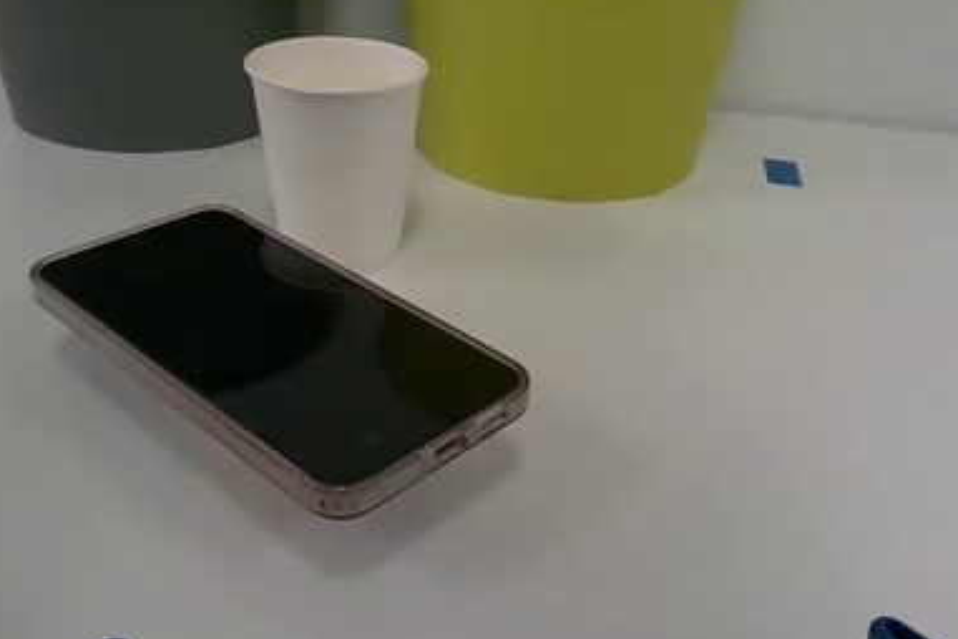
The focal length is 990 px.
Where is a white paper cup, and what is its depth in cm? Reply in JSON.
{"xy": [335, 144], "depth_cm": 37.4}
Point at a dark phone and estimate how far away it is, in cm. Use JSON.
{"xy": [280, 353], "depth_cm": 29.6}
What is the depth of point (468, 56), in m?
0.469
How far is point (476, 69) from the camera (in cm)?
46.9
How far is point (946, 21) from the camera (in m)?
0.599
